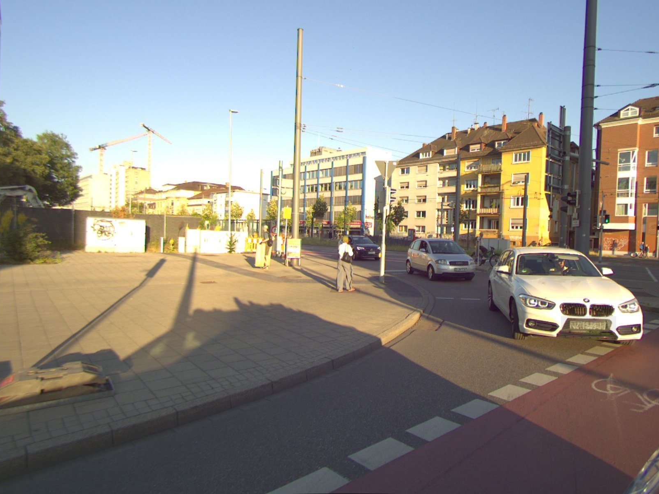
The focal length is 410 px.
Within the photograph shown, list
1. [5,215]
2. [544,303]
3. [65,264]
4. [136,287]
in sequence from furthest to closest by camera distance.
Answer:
[5,215] → [65,264] → [136,287] → [544,303]

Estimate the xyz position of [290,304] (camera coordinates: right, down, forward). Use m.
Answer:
(-0.83, 1.18, 8.79)

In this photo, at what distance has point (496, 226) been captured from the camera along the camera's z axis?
217ft

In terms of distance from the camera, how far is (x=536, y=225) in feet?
191

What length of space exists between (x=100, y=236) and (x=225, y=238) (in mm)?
7065

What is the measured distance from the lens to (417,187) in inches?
3036

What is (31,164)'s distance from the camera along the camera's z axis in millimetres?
76530

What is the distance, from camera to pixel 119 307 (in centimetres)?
815

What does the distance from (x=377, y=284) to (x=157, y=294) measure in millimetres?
6444

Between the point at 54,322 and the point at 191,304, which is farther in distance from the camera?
the point at 191,304

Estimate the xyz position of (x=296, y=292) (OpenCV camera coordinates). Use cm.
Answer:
(-86, 115, 1087)

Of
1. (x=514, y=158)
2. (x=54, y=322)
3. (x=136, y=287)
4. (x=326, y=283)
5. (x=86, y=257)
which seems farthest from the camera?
(x=514, y=158)

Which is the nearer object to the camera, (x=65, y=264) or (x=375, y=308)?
(x=375, y=308)

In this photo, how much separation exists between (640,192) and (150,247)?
5647 cm

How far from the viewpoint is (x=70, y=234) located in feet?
76.8

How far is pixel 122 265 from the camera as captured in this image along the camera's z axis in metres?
16.3

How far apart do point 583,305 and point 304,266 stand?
1337 cm

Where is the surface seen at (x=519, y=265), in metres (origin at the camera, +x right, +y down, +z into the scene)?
(3.94, 0.37, 8.31)

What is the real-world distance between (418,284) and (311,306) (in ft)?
19.1

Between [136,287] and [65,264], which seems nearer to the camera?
[136,287]

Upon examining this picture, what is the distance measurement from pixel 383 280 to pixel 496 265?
5.55m

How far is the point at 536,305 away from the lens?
19.6ft

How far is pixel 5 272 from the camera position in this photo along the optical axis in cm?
1334
